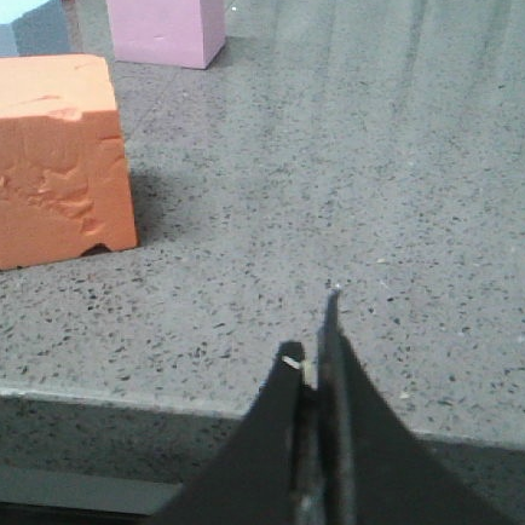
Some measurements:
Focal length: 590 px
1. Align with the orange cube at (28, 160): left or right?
Pretty sure it's left.
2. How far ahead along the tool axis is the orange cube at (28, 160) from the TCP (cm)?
9.9 cm.
